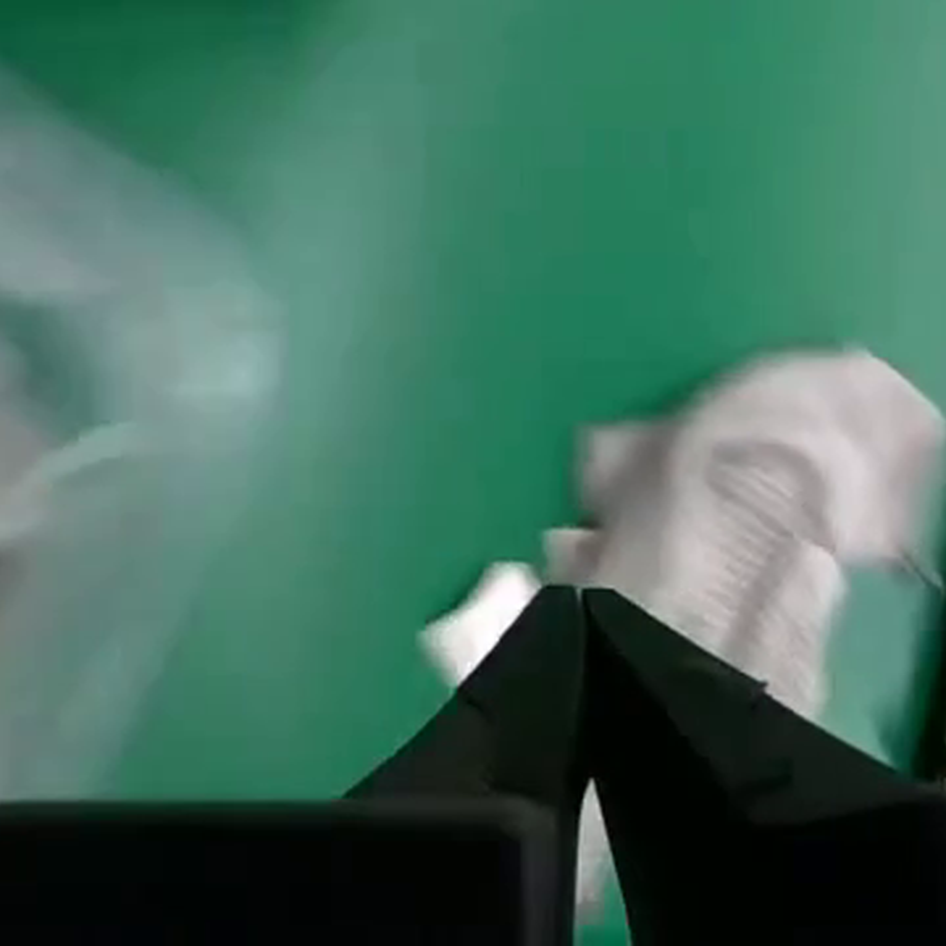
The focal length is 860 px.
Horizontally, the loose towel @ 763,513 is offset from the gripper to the right.
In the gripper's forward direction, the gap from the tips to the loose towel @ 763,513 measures 0.250 meters.
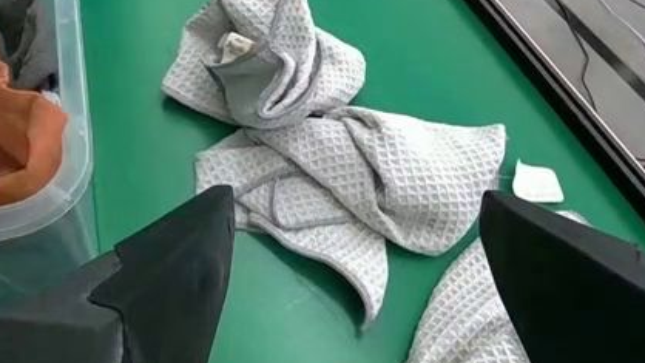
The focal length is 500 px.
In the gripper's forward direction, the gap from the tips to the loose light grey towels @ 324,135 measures 0.261 meters.
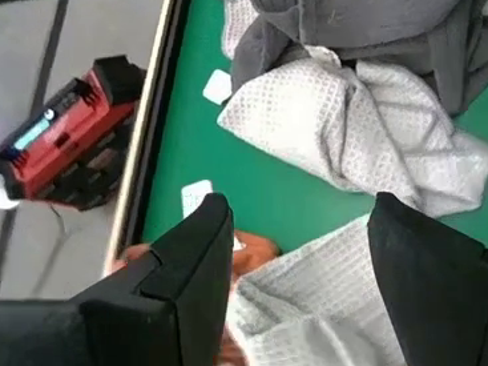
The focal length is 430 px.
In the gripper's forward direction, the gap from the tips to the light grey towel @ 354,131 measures 0.272 meters.
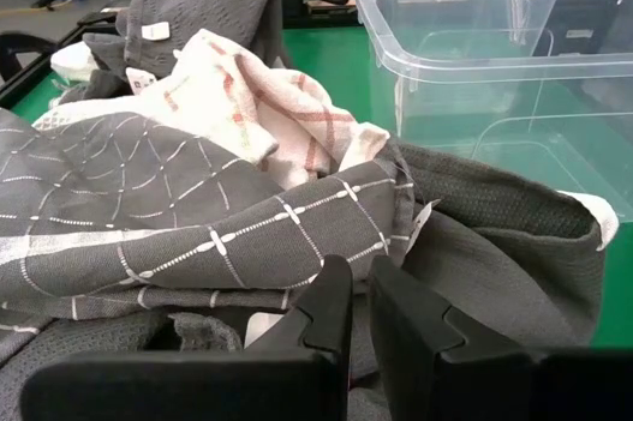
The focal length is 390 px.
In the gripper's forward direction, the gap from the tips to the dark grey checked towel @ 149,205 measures 0.122 meters.
